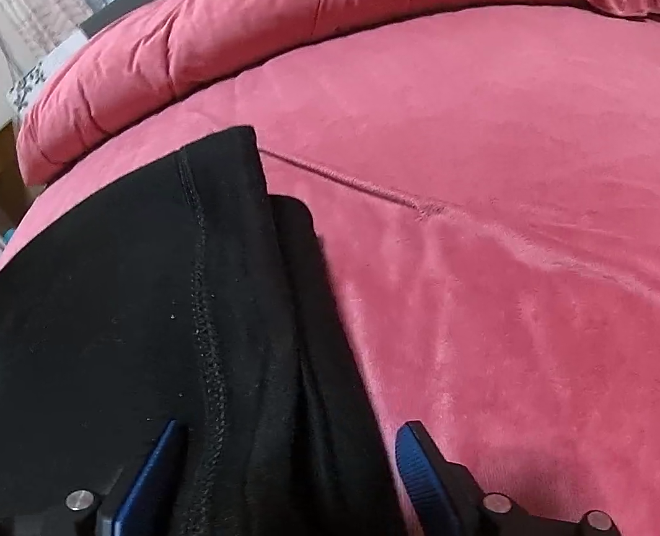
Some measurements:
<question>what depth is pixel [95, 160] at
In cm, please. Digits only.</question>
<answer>54.7</answer>
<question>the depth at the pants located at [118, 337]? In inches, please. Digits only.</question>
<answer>5.5</answer>
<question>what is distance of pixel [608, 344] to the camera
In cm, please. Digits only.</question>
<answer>12.0</answer>
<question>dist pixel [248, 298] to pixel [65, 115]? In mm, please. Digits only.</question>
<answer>673</answer>
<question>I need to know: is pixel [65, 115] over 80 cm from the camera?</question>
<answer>no</answer>
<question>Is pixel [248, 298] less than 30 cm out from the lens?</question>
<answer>yes</answer>
